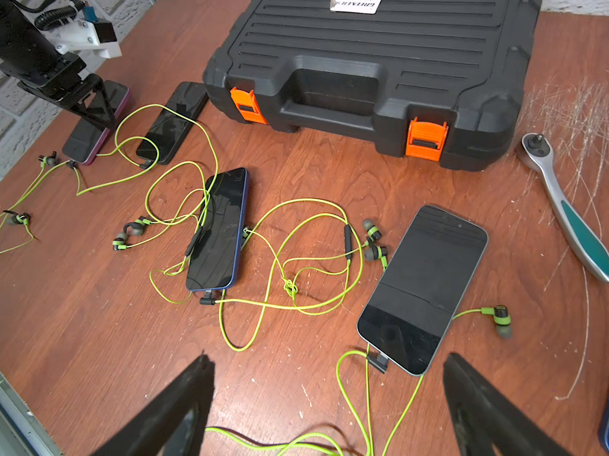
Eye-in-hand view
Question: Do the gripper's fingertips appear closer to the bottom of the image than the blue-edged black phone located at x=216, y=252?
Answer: yes

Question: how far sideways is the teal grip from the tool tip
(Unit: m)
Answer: 0.23 right

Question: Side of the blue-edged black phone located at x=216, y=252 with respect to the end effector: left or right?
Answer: left

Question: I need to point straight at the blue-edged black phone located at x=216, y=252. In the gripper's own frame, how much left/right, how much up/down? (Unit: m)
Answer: 0.13 left, 0.07 down

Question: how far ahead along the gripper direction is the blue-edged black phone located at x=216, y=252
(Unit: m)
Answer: 0.19

